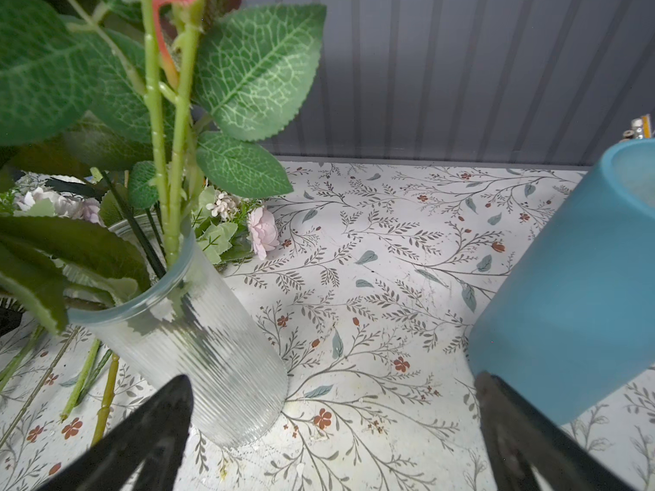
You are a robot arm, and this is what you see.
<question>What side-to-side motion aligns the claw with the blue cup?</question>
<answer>For the blue cup: 135 millimetres to the right.</answer>
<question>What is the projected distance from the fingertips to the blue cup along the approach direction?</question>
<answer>48 millimetres ahead.</answer>
